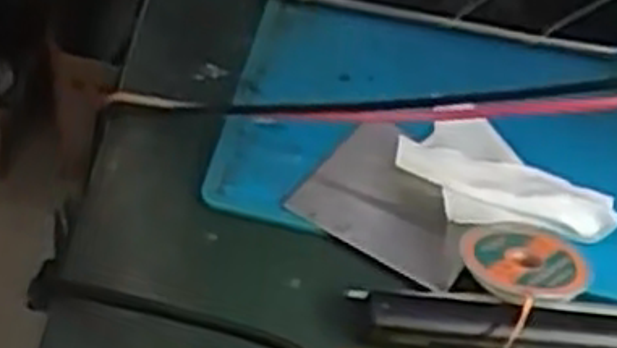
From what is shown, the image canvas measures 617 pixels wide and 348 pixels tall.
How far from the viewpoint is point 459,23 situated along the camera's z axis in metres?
0.470

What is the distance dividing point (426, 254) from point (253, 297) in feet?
0.207

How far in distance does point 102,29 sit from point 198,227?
119.8 centimetres

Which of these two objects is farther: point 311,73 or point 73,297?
point 311,73

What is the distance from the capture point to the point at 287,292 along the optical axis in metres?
0.373

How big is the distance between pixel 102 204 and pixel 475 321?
0.454 feet

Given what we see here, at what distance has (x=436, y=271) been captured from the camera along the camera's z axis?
377 mm

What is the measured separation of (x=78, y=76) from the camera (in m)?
1.238

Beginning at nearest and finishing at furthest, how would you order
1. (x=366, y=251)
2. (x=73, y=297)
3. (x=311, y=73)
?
(x=73, y=297) → (x=366, y=251) → (x=311, y=73)

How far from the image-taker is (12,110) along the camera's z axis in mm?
1315

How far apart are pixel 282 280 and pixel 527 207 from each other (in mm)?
95

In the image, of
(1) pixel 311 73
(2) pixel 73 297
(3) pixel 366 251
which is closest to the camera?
(2) pixel 73 297

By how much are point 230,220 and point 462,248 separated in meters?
0.083

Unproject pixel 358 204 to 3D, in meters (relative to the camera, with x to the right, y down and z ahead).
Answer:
(0.018, 0.011, 0.400)

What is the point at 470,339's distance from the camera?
0.353 metres

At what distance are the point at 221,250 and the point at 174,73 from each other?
0.089 meters

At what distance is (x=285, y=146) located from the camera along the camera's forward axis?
1.376 feet

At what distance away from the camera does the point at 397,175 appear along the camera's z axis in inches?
16.21

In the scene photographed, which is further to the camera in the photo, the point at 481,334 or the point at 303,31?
the point at 303,31

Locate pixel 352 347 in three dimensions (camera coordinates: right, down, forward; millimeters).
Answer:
(14, 57, 355)

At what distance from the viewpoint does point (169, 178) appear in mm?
398

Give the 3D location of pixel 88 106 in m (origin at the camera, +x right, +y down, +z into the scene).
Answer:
(-0.250, -0.077, 1.226)

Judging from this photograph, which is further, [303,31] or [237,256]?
[303,31]
